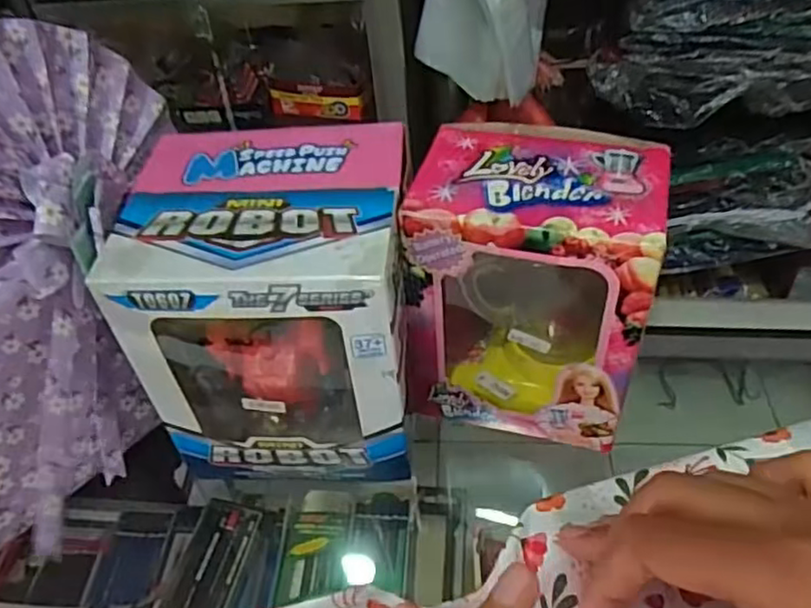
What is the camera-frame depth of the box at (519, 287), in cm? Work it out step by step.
Opposite edges: (535, 127), (535, 438)
Actual span across the line of sight ≈ 15.8 cm
Apparent span = 438 - 127 = 311 px
Focal length ≈ 670 px
Distance from the camera = focal length · actual span / apparent span = 670 · 15.8 / 311 = 34.0 cm
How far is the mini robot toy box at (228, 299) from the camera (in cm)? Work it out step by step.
Opposite edges: (246, 130), (246, 475)
Actual span across the line of sight ≈ 17.7 cm
Apparent span = 475 - 130 = 345 px
Distance from the camera = focal length · actual span / apparent span = 670 · 17.7 / 345 = 34.4 cm
